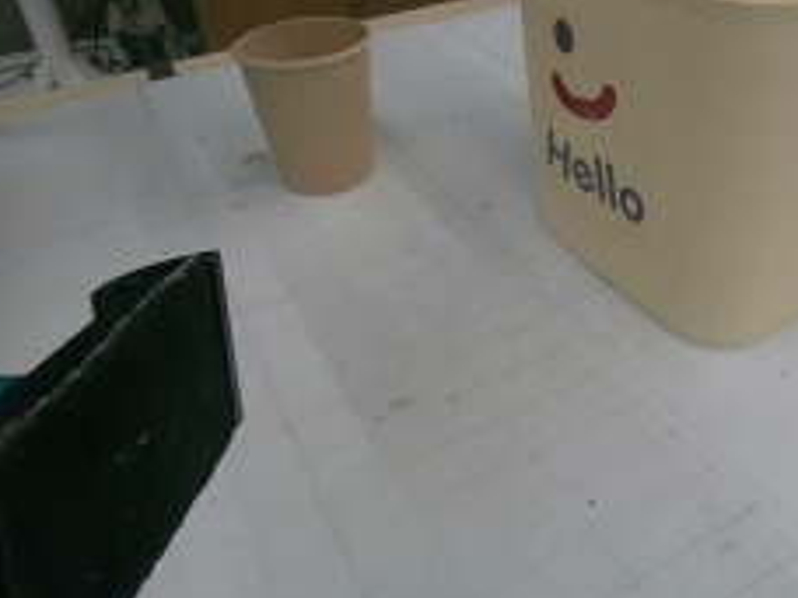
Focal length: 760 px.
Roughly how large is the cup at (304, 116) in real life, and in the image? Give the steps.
Real span ≈ 10.2 cm
Edge pixels: (297, 18), (311, 193)
Span in the image = √((311 − 297)² + (193 − 18)²) = 176 px
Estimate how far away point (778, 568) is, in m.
0.228
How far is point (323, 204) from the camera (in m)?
0.420
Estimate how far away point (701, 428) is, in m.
0.275
